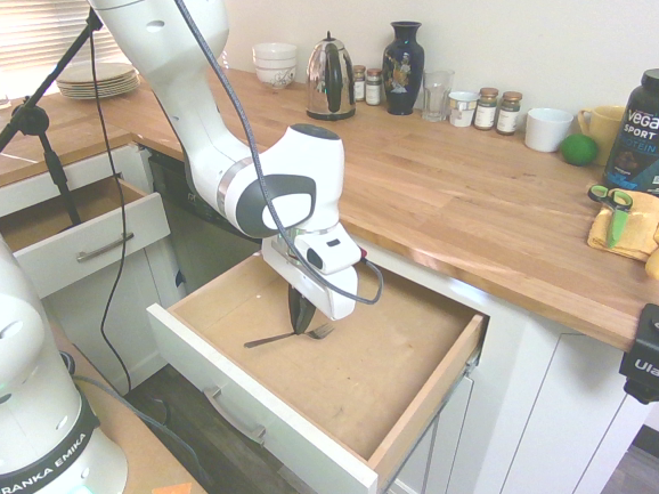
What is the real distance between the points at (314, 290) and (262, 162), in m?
0.213
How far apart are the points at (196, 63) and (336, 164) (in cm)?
22.7
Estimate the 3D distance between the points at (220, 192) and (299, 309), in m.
0.259
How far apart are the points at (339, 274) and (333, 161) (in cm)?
15.4
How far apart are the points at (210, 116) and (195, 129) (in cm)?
2.5
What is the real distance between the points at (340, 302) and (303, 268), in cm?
8.3
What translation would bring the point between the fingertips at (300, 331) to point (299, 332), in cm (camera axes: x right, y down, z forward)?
-0.1, -0.2, -1.6
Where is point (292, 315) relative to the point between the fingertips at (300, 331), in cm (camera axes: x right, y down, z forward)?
-1.2, -3.0, -1.5
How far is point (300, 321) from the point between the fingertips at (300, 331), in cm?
4.0
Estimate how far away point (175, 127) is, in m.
0.546
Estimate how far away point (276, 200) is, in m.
0.523
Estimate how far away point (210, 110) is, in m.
0.555
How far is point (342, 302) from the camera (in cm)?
61.6
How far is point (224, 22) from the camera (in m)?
0.407
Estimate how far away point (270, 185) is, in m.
0.518
